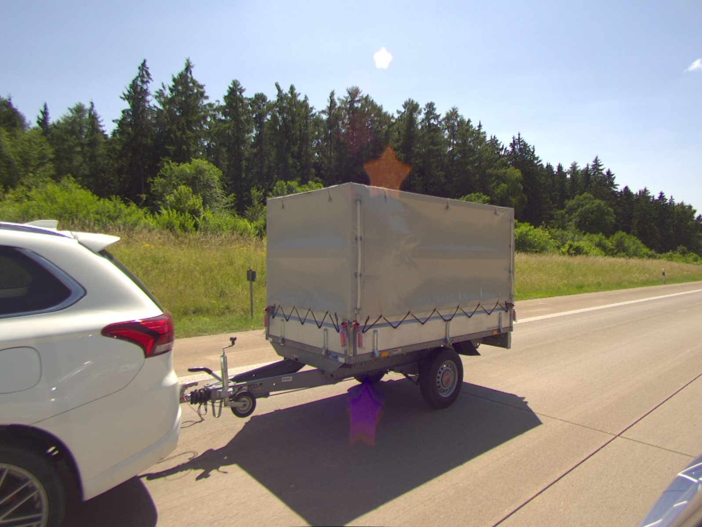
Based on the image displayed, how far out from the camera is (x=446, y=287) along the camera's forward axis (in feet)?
14.4

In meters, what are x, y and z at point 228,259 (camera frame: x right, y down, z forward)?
(-0.94, -0.03, 3.31)

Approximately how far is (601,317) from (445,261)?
8888 millimetres

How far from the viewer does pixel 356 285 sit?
435cm

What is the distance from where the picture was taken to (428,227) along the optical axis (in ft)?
13.5

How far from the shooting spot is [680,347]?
7.55 meters

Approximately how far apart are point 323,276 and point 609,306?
12.6 metres

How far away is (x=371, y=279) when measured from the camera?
4.15 m

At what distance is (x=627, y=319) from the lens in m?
11.0

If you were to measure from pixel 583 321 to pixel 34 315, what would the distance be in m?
11.1

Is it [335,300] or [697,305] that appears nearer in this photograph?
[335,300]

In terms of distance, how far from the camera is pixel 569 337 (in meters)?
8.42

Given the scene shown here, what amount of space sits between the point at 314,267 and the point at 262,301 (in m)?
1.52

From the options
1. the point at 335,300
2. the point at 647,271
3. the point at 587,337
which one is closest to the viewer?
the point at 335,300

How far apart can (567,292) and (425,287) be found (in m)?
17.8

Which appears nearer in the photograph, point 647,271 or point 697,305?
point 697,305

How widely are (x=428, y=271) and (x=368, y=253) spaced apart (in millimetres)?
596

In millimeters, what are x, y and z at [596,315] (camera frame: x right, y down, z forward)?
(6557, 1329, 11813)

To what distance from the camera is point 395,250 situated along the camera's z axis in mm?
3824

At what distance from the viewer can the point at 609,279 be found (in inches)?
1145

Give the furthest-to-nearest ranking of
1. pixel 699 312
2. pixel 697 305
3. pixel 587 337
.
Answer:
pixel 697 305, pixel 699 312, pixel 587 337

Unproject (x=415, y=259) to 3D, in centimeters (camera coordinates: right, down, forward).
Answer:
(58, -4, 393)

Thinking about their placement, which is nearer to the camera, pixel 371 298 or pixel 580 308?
pixel 371 298
